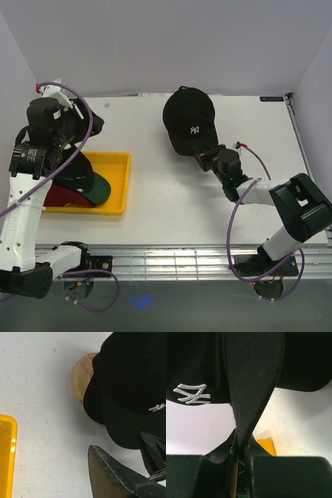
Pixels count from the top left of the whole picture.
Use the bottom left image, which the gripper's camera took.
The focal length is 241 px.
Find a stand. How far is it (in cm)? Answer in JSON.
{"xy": [83, 377], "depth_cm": 57.2}
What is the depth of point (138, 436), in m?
0.471
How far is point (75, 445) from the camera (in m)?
0.555
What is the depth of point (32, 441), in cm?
51.3
